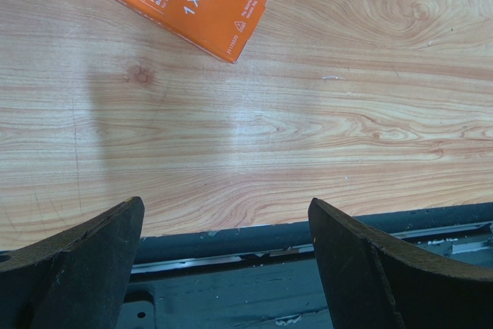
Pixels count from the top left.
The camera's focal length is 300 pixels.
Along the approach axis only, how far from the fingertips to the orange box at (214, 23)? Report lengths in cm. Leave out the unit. 7.8
